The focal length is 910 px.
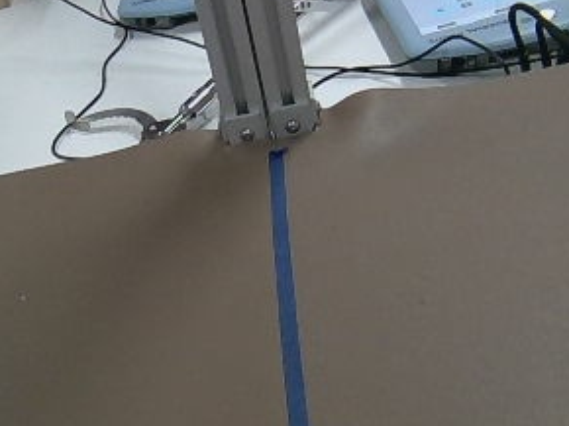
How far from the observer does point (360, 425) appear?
1.473ft

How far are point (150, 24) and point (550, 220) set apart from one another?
26.48 inches

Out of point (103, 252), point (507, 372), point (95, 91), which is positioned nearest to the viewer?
point (507, 372)

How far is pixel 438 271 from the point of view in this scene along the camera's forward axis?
20.67 inches

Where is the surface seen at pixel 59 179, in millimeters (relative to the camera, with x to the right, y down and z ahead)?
(-169, -26, 672)

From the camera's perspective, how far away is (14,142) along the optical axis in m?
0.948

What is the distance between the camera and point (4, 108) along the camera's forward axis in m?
1.010

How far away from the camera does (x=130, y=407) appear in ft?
1.583

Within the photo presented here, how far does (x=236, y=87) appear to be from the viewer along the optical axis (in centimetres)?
62.9

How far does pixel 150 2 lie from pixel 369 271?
0.662 m

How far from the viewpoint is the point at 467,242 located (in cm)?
54.1

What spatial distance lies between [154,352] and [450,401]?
6.60 inches

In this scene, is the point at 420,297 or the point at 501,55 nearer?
the point at 420,297

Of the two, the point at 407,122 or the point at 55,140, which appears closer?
the point at 407,122

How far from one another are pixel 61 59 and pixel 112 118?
18.2 cm

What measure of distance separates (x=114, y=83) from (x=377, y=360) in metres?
0.614

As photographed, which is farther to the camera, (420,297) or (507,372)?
(420,297)

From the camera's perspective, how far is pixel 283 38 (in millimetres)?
611

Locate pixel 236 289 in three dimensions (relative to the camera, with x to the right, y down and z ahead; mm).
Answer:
(-29, 46, 543)

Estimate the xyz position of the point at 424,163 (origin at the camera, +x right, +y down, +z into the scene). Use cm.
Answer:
(8.9, -3.1, 60.5)

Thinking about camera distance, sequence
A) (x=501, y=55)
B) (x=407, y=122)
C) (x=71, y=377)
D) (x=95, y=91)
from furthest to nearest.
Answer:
1. (x=95, y=91)
2. (x=501, y=55)
3. (x=407, y=122)
4. (x=71, y=377)

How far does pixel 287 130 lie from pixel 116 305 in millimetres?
185

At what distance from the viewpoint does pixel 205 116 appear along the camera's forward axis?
35.38 inches
